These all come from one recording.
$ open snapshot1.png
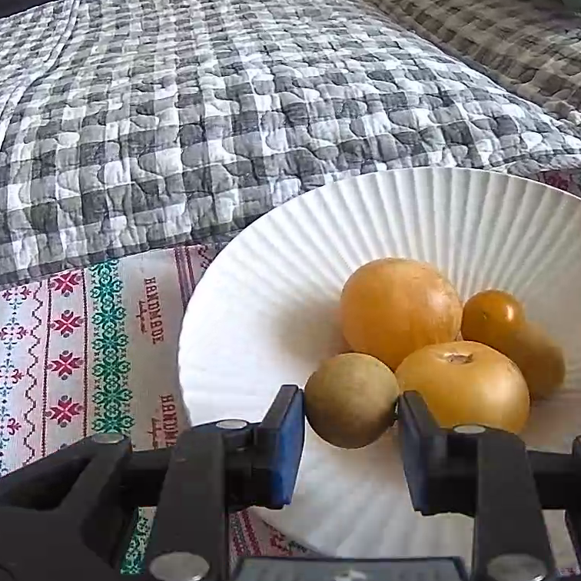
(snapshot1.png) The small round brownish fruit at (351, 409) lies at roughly 0.144 m from the camera.
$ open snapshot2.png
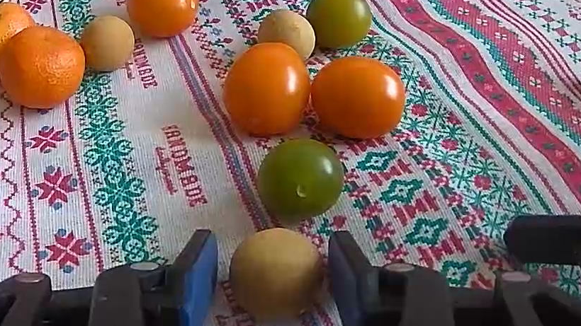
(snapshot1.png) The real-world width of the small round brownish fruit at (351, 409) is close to 0.026 m.
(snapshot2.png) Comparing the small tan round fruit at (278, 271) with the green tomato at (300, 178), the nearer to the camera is the small tan round fruit.
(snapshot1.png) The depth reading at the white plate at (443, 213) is 0.289 m.
